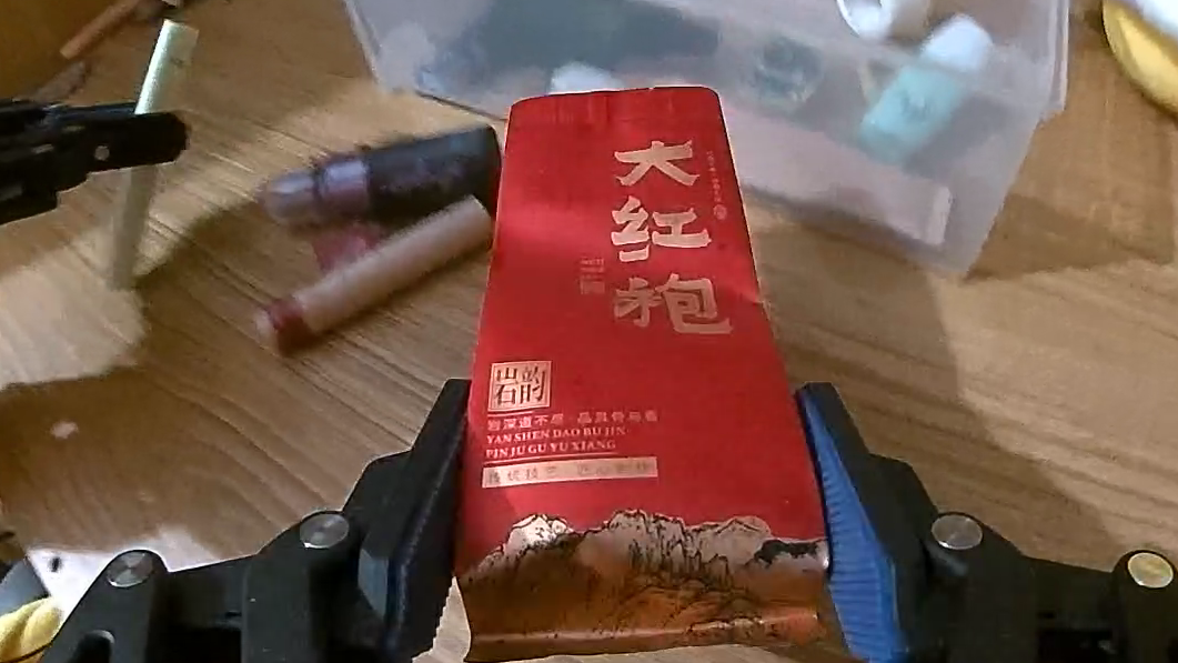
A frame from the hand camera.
Operator: Determine the physical width of the red packet located at (636,472). [centimetres] Number only.
Robot: 5.1
Operator: What's the depth to the red packet located at (636,472), in centimetres? Number only.
Robot: 9.4
